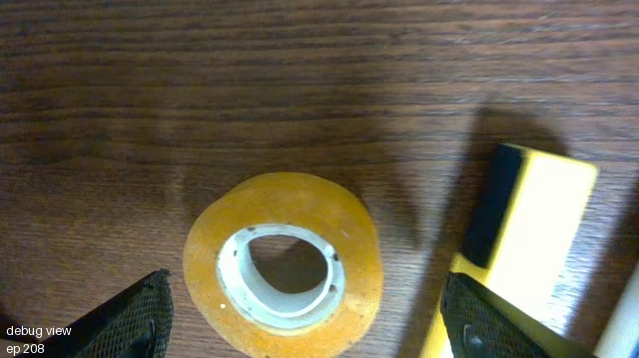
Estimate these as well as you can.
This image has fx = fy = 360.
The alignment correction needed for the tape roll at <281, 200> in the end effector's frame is 1 centimetre left and 2 centimetres up.
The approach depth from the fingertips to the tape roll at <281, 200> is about 1 centimetre.
